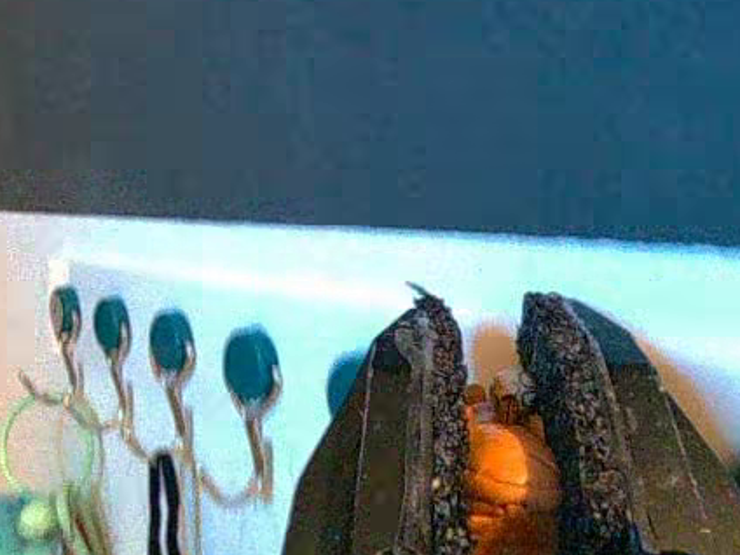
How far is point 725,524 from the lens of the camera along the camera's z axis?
70 mm

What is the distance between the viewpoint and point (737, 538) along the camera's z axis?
6.8cm

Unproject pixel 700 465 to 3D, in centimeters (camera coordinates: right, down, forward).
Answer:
(3.6, 2.0, 7.5)

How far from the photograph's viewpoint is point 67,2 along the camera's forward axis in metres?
0.27

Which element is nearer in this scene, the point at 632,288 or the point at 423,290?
the point at 632,288

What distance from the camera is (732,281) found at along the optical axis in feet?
0.33

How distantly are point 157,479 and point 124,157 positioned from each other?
105 mm

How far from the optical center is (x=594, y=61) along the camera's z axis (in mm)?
118

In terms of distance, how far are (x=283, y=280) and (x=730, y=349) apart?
0.11 meters

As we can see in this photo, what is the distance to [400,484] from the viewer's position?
0.07m

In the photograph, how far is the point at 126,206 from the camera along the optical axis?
0.24m

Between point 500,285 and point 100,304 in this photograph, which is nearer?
point 500,285

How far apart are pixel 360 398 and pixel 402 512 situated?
0.02 meters

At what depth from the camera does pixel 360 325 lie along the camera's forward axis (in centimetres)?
15.5

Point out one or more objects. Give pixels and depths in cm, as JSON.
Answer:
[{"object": "keys", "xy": [503, 477], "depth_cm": 8.5}]

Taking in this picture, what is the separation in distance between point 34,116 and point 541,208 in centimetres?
24.9

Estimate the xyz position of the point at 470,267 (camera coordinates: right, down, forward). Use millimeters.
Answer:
(20, -2, 138)

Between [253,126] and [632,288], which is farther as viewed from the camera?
[253,126]
